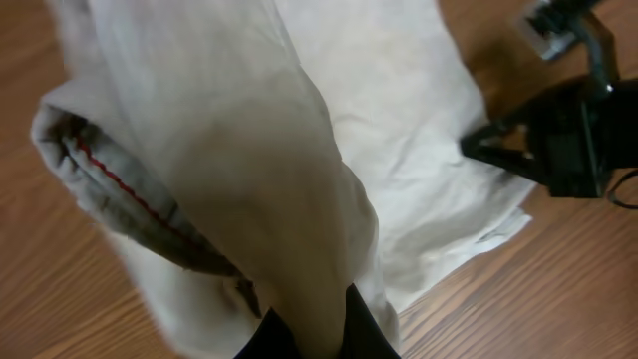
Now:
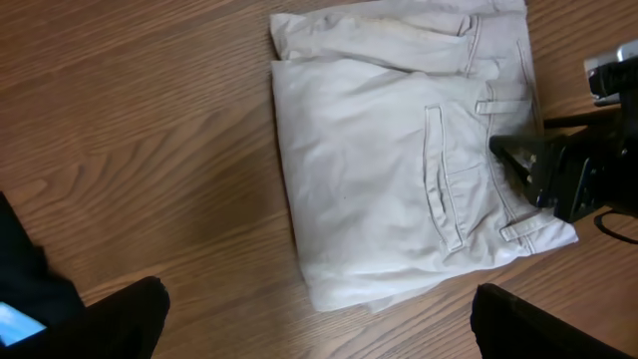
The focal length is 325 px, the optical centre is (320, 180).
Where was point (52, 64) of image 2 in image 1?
out of view
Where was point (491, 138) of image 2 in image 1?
moved
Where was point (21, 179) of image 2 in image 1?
out of view
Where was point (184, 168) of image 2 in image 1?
[63, 226]
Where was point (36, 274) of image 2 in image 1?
out of view
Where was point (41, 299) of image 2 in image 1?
out of view
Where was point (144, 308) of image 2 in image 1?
on the gripper
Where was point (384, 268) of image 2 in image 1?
hidden
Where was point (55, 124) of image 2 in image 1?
out of view
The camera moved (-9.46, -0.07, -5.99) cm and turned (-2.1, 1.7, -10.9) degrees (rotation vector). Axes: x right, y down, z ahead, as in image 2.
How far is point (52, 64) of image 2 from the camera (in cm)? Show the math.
Same point in image 1: out of view, so can't triangulate
Depth by eye ≈ 30.8 cm
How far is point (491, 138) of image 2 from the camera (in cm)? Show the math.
Same point in image 1: it moved, so can't triangulate
Depth by eye ≈ 32.7 cm
